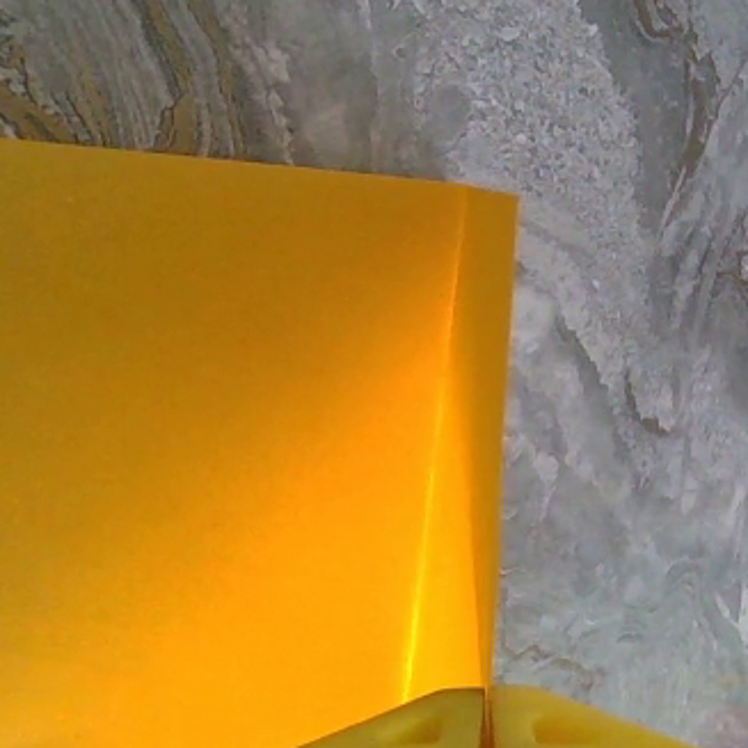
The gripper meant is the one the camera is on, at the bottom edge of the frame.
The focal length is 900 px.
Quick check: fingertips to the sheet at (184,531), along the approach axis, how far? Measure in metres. 0.039 m along the approach axis.
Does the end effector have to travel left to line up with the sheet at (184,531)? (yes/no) yes
